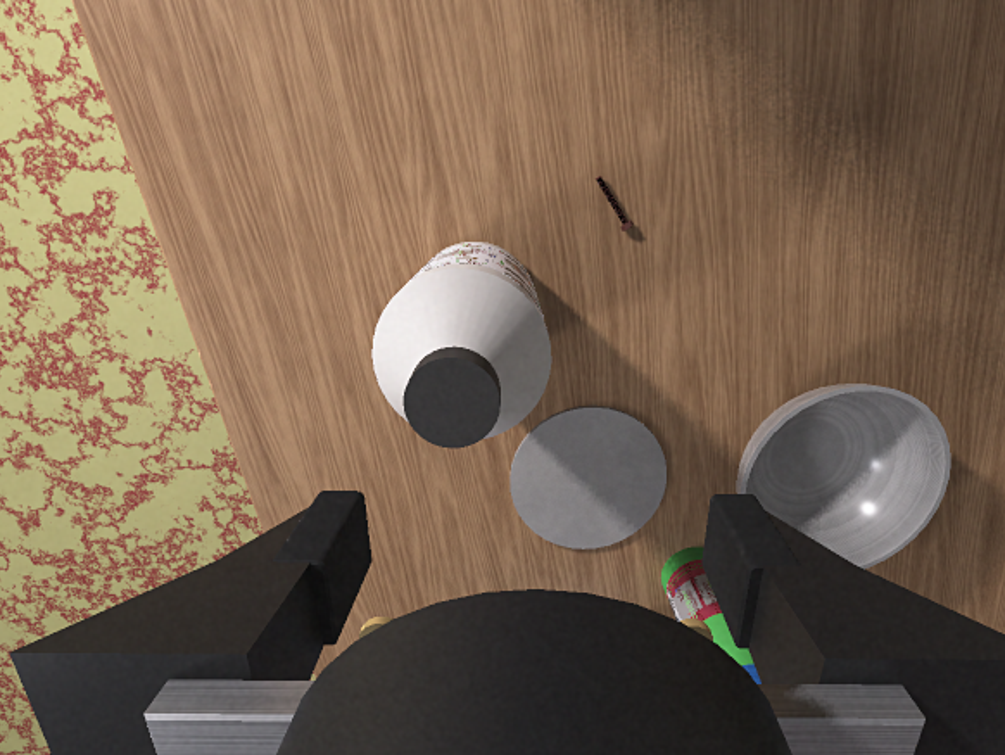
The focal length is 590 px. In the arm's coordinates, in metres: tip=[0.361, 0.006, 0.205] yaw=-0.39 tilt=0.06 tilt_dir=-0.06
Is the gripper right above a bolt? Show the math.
Bolt: pixel (613, 204)
Where the gripper would land: (522, 374)
Offset right in the picture ≈ 0.054 m
Offset up in the picture ≈ 0.056 m
Picture right, in the arm's axes = (cos(yaw), sin(yaw)) = (cos(-0.39), sin(-0.39)) = (0.925, -0.380)
Picture up, in the arm's axes = (-sin(yaw), cos(yaw)) = (0.380, 0.925)
Move = offset right × picture right + offset up × picture up = 0.054 × (0.925, -0.380) + 0.056 × (0.380, 0.925) = (0.071, 0.031) m
New position = tip + move = (0.361, 0.006) + (0.071, 0.031) = (0.432, 0.037) m
Distance to move = √(0.071² + 0.031²) = 0.077 m
Lined up (within 0.02 m)? 0.077 ≥ 0.02, so no
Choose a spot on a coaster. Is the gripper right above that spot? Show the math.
Coaster: pixel (587, 477)
Where the gripper would land: (522, 374)
Offset right in the picture ≈ 0.046 m
Offset up in the picture ≈ -0.111 m
Picture right, in the arm's axes = (cos(yaw), sin(yaw)) = (cos(-0.39), sin(-0.39)) = (0.925, -0.380)
Picture up, in the arm's axes = (-sin(yaw), cos(yaw)) = (0.380, 0.925)
Move = offset right × picture right + offset up × picture up = 0.046 × (0.925, -0.380) + (-0.111) × (0.380, 0.925) = (0.000, -0.120) m
New position = tip + move = (0.361, 0.006) + (0.000, -0.120) = (0.361, -0.114) m
Distance to move = √(0.000² + (-0.120)²) = 0.120 m
Lined up (within 0.02 m)? 0.120 ≥ 0.02, so no
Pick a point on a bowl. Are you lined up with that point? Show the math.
Bowl: pixel (850, 469)
Where the gripper would land: (522, 374)
Offset right in the picture ≈ 0.219 m
Offset up in the picture ≈ -0.107 m
Picture right, in the arm's axes = (cos(yaw), sin(yaw)) = (cos(-0.39), sin(-0.39)) = (0.925, -0.380)
Picture up, in the arm's axes = (-sin(yaw), cos(yaw)) = (0.380, 0.925)
Move = offset right × picture right + offset up × picture up = 0.219 × (0.925, -0.380) + (-0.107) × (0.380, 0.925) = (0.162, -0.182) m
New position = tip + move = (0.361, 0.006) + (0.162, -0.182) = (0.523, -0.176) m
Distance to move = √(0.162² + (-0.182)²) = 0.244 m
Lined up (within 0.02 m)? 0.244 ≥ 0.02, so no
